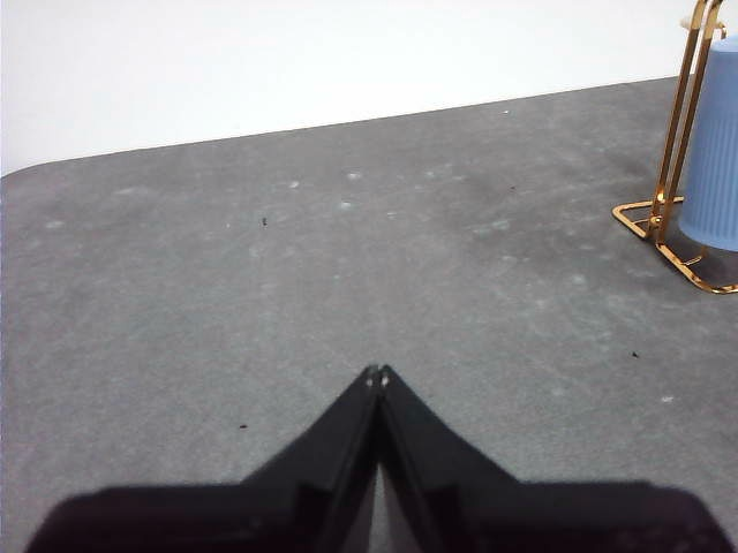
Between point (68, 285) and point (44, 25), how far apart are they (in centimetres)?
38.0

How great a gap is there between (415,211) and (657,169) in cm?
23.8

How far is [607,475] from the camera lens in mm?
239

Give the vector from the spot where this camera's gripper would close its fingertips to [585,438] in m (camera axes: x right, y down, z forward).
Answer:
(0.101, 0.052, 0.123)

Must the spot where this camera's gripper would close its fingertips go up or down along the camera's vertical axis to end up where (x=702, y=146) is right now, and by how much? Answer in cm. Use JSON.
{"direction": "up", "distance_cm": 10.3}

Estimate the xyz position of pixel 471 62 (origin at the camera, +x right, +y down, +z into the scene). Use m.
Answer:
(0.127, -0.291, 0.711)

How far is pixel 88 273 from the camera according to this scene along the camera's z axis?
43.3 centimetres

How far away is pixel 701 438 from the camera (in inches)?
9.83

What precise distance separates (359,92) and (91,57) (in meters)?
0.33

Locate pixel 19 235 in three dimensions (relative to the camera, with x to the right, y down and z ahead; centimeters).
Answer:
(-34.6, -4.1, 50.8)

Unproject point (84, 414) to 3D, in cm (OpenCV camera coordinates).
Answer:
(-16.7, 7.8, 30.1)

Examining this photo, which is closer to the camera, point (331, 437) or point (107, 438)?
point (331, 437)

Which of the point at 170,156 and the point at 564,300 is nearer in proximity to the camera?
the point at 564,300

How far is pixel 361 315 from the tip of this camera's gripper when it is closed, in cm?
22.1

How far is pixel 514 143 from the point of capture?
23.48 inches

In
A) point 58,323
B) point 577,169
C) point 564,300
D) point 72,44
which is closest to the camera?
point 564,300

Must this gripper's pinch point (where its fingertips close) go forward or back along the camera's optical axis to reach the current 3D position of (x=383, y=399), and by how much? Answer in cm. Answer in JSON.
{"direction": "back", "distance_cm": 2.2}

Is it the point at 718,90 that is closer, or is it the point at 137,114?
the point at 718,90

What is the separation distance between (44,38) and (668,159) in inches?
26.50

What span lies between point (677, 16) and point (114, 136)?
77.4cm

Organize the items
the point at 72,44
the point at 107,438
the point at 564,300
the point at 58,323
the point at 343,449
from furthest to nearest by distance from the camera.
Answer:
the point at 72,44
the point at 58,323
the point at 564,300
the point at 107,438
the point at 343,449

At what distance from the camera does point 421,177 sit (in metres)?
0.54

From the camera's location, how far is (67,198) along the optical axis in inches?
22.69

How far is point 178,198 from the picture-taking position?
54.9 centimetres

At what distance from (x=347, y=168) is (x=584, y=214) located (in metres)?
0.26

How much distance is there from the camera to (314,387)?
301mm

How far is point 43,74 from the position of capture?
63.3 cm
